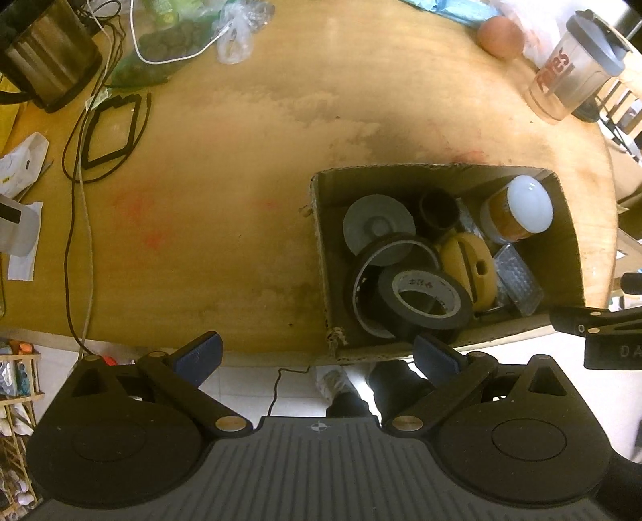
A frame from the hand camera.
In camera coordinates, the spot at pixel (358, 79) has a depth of 31.0 cm.
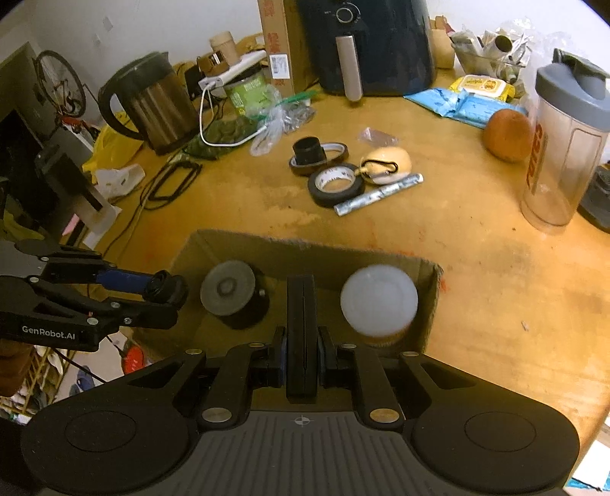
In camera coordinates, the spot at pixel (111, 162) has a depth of 63.4 cm.
